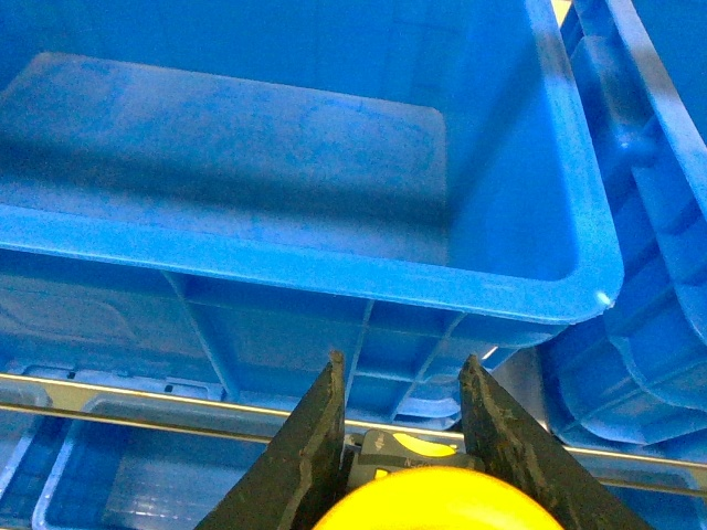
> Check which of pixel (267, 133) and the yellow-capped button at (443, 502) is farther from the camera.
pixel (267, 133)
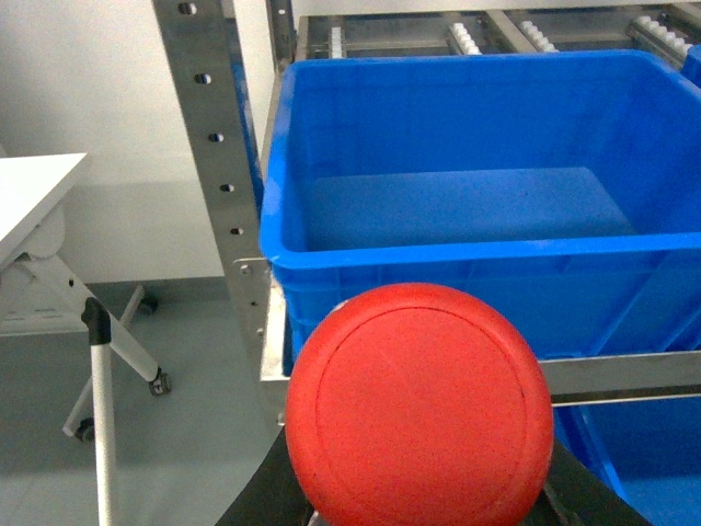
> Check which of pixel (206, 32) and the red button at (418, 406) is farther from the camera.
pixel (206, 32)
